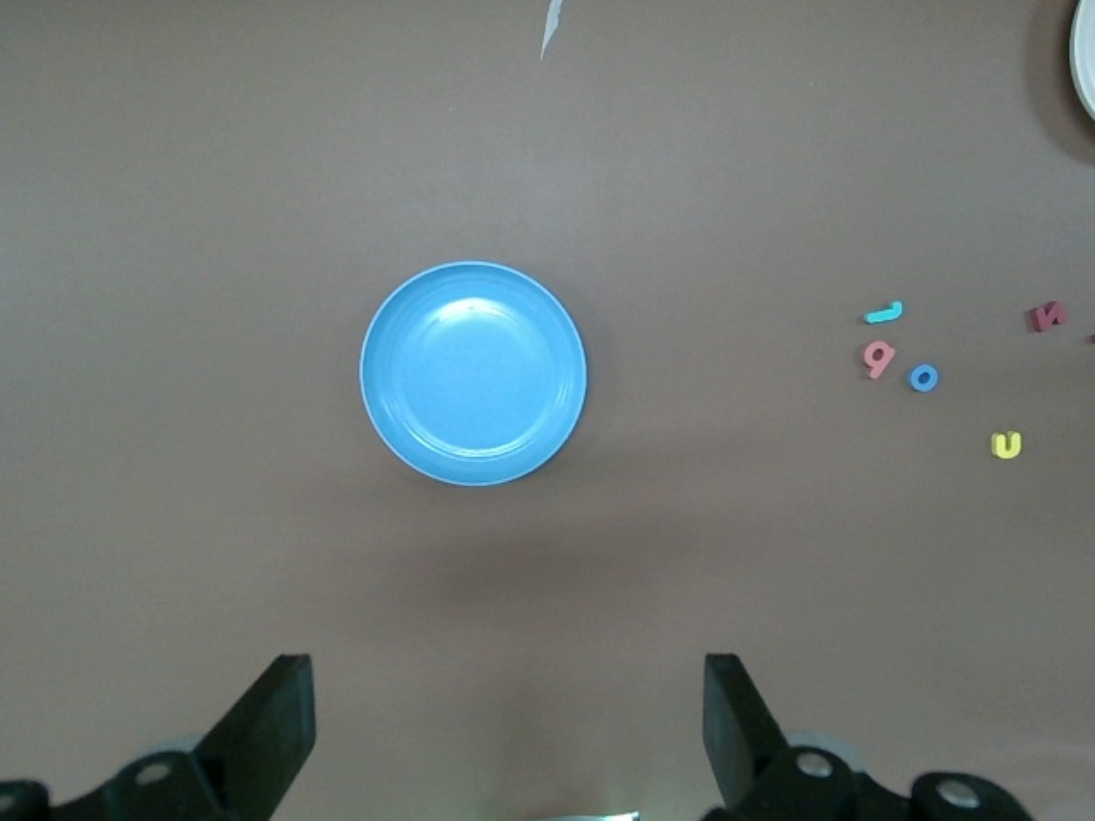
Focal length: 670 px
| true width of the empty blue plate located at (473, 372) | 19.8 cm |
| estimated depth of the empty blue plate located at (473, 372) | 59.5 cm |
